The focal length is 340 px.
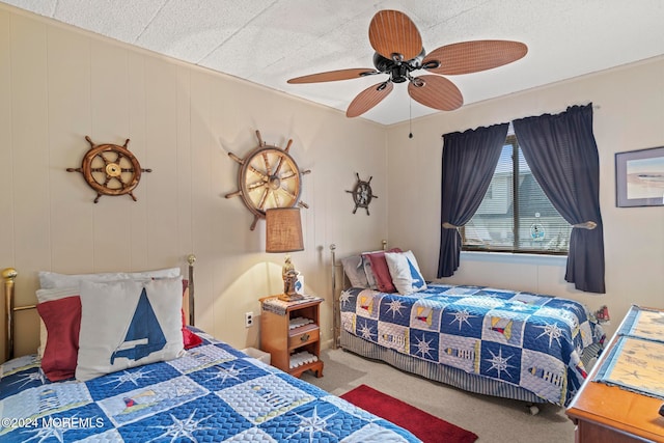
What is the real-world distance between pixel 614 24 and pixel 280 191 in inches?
106

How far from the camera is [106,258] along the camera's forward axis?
2240 mm

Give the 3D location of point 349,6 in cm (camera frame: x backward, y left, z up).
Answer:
(-195, -10, 122)

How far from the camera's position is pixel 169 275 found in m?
2.40

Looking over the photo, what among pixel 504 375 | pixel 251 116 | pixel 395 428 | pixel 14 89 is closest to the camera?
pixel 395 428

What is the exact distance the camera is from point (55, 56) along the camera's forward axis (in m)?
2.08

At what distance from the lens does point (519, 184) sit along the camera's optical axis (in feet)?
11.4

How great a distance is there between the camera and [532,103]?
10.8 ft

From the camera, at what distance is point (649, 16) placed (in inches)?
82.8

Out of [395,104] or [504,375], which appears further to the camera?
[395,104]

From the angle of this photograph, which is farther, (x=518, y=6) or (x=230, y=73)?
(x=230, y=73)

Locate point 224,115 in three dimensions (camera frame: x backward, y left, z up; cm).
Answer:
(-286, 90, 88)

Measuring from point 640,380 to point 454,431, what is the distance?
1266 mm

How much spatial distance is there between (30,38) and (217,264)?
1815 millimetres

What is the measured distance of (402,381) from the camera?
114 inches

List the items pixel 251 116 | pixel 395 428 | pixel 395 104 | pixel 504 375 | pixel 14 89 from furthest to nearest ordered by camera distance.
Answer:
pixel 395 104
pixel 251 116
pixel 504 375
pixel 14 89
pixel 395 428

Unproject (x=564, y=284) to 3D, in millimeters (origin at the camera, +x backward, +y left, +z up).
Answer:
(-3133, -2130, -579)

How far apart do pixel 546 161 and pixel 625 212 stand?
0.74 m

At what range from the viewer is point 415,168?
4211mm

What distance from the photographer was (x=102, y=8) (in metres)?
1.95

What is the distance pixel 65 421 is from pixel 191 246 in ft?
4.97

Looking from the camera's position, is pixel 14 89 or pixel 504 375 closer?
pixel 14 89

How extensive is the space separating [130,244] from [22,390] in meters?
1.03
